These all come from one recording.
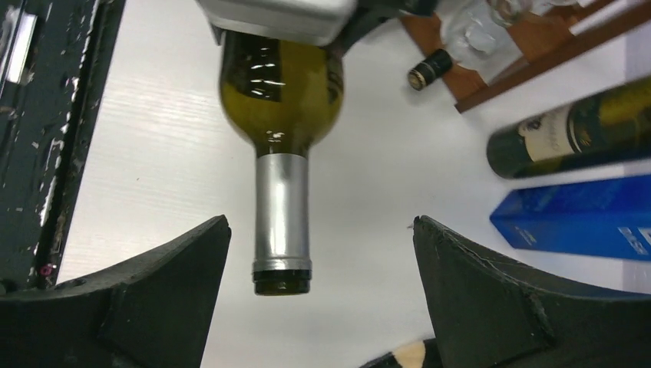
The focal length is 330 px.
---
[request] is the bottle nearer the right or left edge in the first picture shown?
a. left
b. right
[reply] b.
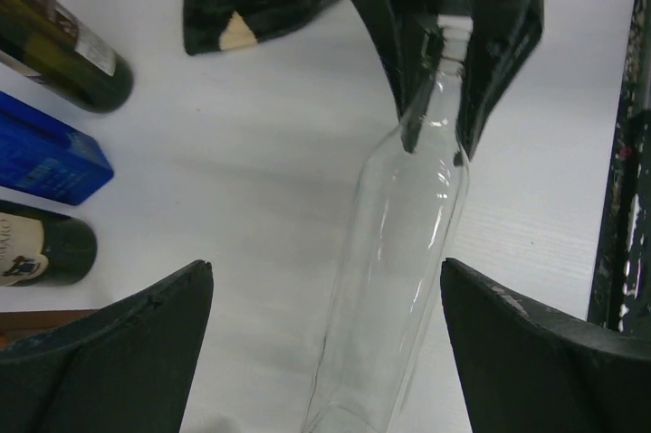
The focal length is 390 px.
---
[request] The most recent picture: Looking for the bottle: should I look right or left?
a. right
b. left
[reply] b.
